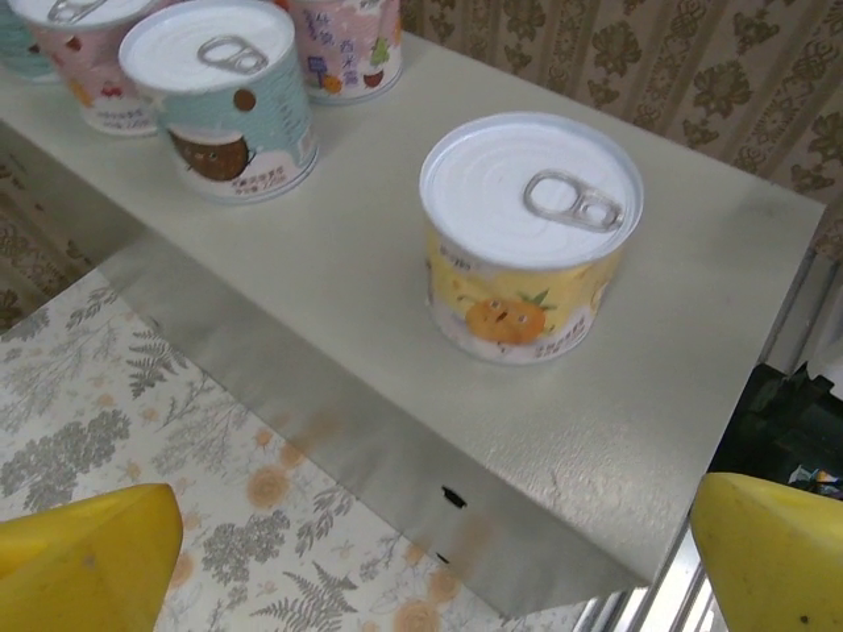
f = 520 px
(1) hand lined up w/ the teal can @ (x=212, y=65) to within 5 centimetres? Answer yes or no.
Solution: no
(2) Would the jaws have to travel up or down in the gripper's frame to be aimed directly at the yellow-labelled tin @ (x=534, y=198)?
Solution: up
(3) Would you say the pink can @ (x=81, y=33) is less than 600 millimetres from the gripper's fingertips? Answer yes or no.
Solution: yes
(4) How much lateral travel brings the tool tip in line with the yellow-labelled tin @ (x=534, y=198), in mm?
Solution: 34 to the right
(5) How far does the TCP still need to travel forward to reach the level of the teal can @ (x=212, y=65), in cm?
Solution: 17.1
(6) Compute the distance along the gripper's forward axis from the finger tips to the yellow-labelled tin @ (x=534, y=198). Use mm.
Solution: 104
